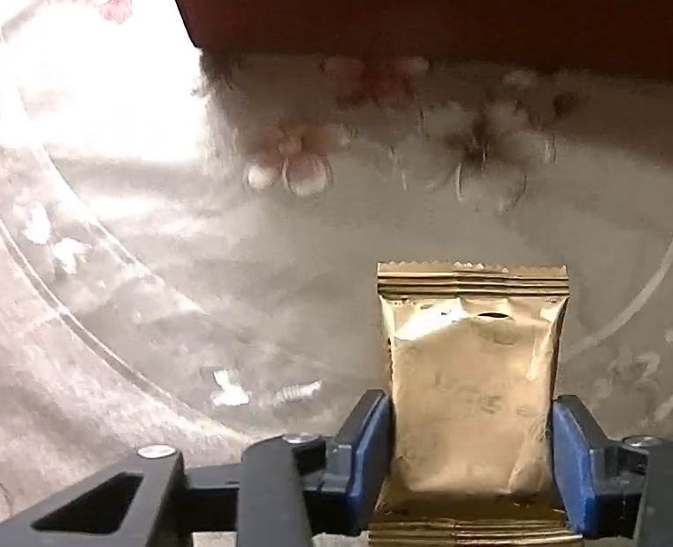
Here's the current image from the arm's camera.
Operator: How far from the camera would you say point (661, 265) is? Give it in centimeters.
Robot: Looks like 19.3 cm.
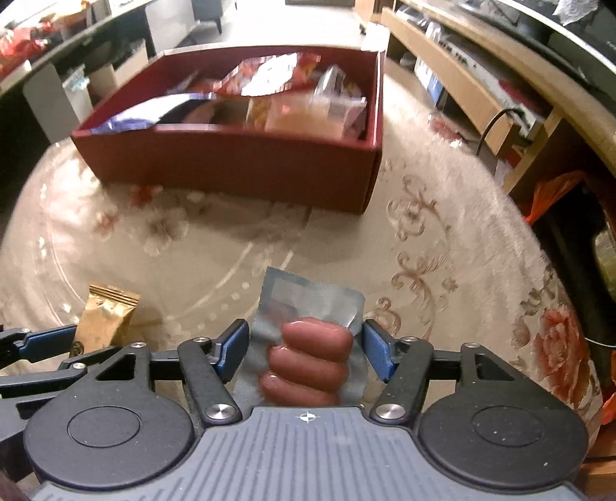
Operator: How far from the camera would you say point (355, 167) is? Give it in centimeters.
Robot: Looks like 17.2 cm.
